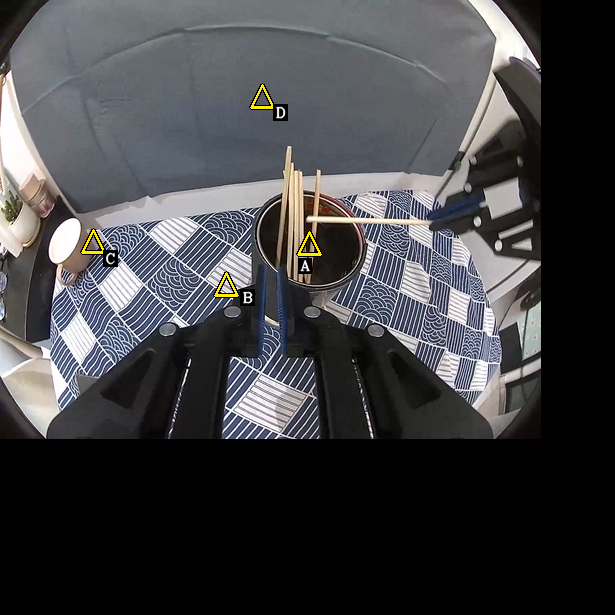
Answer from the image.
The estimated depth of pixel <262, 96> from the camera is 290 millimetres.
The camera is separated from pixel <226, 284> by 306 millimetres.
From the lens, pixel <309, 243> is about 222 millimetres away.
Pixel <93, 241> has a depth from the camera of 319 millimetres.
